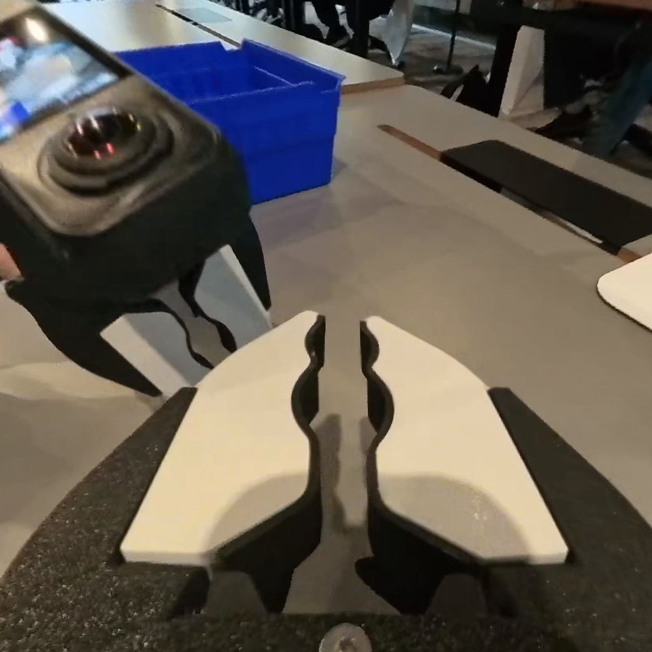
Question: Now determine: pixel x=553, y=82 or pixel x=61, y=438, which is farther from the camera?
Answer: pixel x=553, y=82

Question: Pixel x=558, y=594 is how far from the camera, in inches?
Answer: 2.1

Question: Depth reading at pixel x=170, y=15, in inches?
Answer: 51.2

Question: please estimate depth for pixel x=637, y=451
[inches]
Answer: 9.0

Question: Pixel x=637, y=451 is how far from pixel x=122, y=320, in inches?
Answer: 10.5

